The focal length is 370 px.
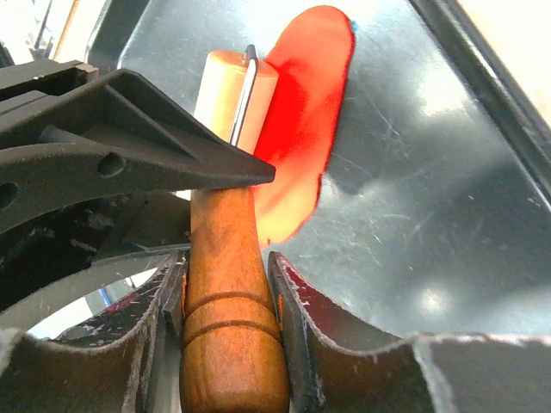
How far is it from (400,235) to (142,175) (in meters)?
0.14

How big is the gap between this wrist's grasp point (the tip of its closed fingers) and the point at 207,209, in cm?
2.3

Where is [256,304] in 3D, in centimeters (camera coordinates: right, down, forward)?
(-0.6, 2.9, 10.9)

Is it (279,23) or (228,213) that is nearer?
(228,213)

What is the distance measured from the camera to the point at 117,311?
85mm

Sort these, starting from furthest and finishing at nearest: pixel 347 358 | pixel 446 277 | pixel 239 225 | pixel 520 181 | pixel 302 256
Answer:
pixel 302 256 → pixel 446 277 → pixel 520 181 → pixel 239 225 → pixel 347 358

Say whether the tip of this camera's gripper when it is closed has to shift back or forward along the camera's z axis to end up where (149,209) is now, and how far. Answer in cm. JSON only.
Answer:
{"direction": "forward", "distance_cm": 2.0}

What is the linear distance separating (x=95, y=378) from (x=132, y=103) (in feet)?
0.41

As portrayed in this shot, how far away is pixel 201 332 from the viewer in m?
0.10

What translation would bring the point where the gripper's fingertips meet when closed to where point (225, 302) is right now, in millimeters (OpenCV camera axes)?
(3, 6, -41)

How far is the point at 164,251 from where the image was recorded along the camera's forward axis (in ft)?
0.50

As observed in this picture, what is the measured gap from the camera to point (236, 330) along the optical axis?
99 millimetres

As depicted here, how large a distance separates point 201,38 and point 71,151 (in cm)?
18.2

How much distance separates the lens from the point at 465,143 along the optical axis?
0.18 m

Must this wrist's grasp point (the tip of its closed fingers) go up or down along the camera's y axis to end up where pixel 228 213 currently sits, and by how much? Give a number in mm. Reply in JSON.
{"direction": "up", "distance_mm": 19}

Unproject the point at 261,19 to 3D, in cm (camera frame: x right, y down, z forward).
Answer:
(-0.9, -11.0, 21.9)

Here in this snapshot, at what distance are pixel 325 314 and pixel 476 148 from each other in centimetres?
12.7

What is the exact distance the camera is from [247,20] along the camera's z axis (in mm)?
225

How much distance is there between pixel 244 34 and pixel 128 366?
0.21 m

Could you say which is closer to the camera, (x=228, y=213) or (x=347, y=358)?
(x=347, y=358)

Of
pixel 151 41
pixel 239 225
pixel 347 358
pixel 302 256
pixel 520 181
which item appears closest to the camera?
pixel 347 358

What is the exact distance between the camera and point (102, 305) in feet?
1.43

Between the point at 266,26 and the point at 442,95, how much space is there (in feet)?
0.35

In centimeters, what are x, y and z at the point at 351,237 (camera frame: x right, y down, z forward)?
(4.3, 1.8, 22.0)

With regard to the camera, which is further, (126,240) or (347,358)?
(126,240)

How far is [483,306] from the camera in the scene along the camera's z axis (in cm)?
18.8

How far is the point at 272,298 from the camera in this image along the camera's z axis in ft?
0.40
